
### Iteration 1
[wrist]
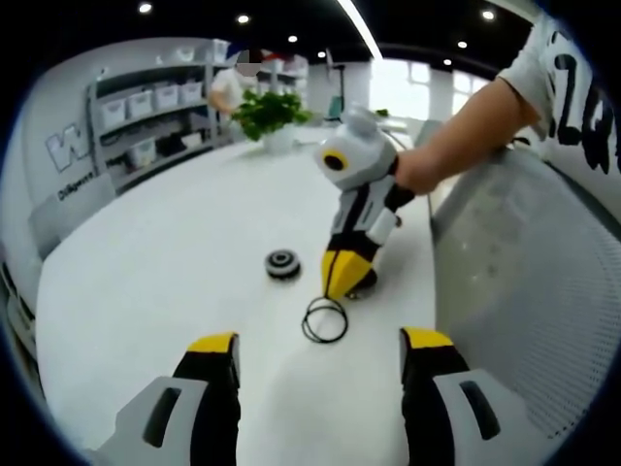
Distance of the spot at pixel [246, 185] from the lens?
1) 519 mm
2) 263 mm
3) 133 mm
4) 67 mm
1) 519 mm

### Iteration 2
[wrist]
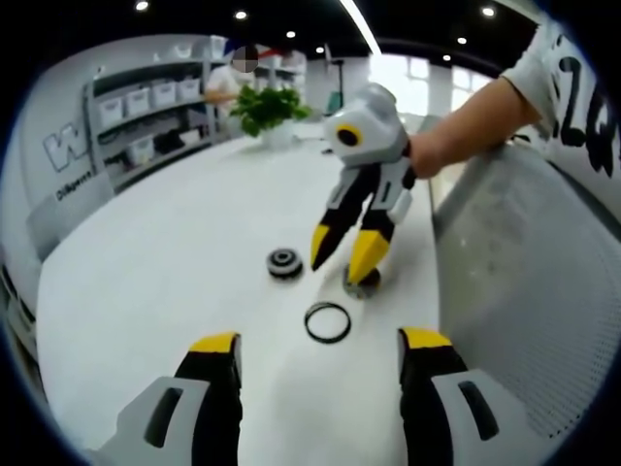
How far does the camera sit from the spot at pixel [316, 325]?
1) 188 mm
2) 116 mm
1) 188 mm
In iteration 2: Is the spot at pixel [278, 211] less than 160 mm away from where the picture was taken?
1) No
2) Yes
1) No
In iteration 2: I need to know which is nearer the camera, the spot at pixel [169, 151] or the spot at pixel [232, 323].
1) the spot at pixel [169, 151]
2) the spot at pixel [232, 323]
2) the spot at pixel [232, 323]
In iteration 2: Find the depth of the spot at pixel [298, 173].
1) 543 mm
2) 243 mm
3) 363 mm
1) 543 mm
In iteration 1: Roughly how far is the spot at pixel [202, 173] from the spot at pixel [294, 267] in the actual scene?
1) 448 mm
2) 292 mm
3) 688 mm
3) 688 mm
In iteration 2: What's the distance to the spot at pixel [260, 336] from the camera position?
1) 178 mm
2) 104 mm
1) 178 mm
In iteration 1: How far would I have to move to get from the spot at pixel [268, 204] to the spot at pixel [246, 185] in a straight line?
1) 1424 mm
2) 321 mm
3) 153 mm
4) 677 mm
3) 153 mm
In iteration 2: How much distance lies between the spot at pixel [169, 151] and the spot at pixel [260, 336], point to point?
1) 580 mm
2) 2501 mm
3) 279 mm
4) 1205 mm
2) 2501 mm
